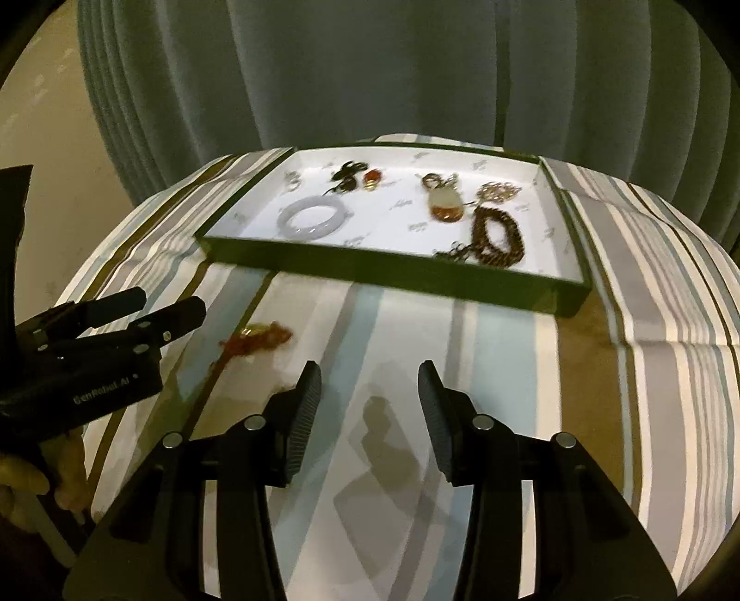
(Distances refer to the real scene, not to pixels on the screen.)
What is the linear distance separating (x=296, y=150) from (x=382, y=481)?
0.394m

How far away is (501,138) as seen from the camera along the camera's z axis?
0.566 metres

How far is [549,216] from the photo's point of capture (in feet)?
0.772

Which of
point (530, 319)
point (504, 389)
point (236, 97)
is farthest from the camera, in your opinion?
point (236, 97)

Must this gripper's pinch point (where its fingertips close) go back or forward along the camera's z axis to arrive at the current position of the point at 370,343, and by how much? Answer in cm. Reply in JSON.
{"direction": "forward", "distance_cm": 4.8}

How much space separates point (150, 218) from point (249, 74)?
50.5cm

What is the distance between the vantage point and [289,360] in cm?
17.5

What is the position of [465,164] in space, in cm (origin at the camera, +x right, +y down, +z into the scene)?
(11.4, -16.2, 30.4)

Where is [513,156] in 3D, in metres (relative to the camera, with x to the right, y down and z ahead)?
(0.169, -0.170, 0.278)

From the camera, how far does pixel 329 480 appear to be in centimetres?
12.5

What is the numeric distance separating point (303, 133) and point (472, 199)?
0.619 metres

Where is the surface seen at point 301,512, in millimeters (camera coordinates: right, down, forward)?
(-35, 109, 113)

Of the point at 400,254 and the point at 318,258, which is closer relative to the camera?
the point at 400,254

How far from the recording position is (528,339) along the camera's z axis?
16.3cm

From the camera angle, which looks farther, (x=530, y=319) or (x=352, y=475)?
(x=530, y=319)

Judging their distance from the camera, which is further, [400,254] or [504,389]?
[400,254]

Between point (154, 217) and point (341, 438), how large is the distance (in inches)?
18.85

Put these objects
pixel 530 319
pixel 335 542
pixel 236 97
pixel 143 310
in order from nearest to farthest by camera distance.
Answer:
pixel 335 542
pixel 530 319
pixel 143 310
pixel 236 97

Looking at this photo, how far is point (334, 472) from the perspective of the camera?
127 mm

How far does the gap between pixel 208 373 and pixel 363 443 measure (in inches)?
4.65

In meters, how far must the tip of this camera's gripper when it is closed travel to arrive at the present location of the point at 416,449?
0.046

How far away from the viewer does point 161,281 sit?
0.251 metres

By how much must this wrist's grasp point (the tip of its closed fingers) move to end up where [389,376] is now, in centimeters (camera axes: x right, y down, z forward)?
(1.0, 0.8, 3.2)

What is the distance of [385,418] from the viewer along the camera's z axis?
0.475ft

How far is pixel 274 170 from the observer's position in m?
0.325

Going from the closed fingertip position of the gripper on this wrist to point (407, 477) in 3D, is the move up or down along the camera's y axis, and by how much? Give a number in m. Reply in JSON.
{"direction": "down", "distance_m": 0.052}

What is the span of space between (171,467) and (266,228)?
26.2 cm
